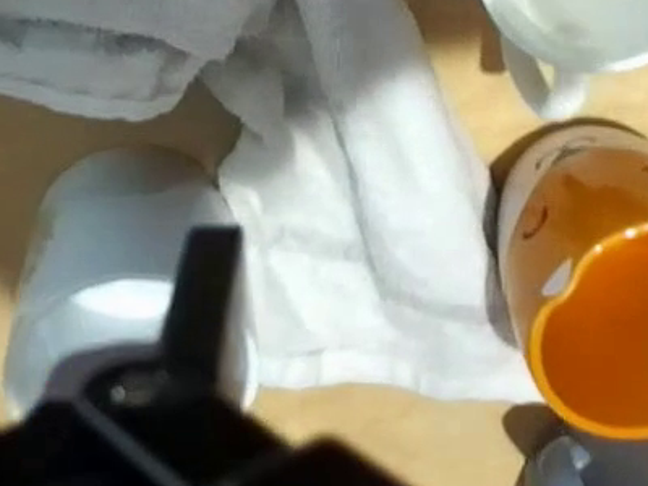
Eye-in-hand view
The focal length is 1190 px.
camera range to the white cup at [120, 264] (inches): 14.4
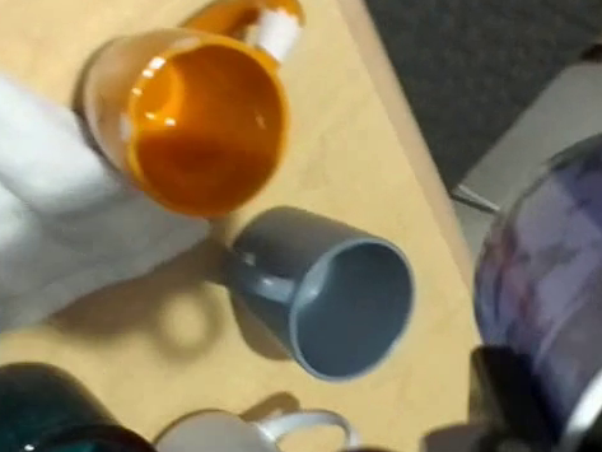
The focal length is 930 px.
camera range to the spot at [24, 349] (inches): 21.5
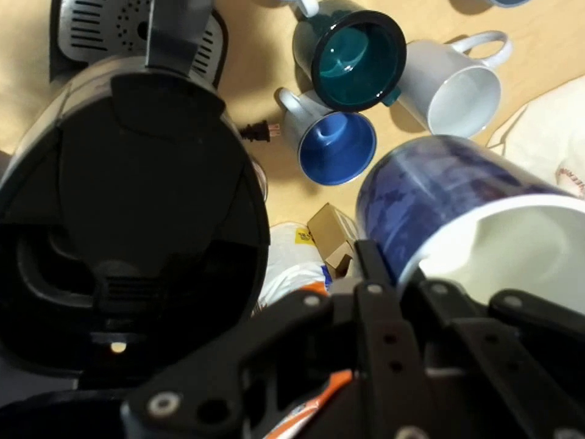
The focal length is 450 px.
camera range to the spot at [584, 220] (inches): 5.8
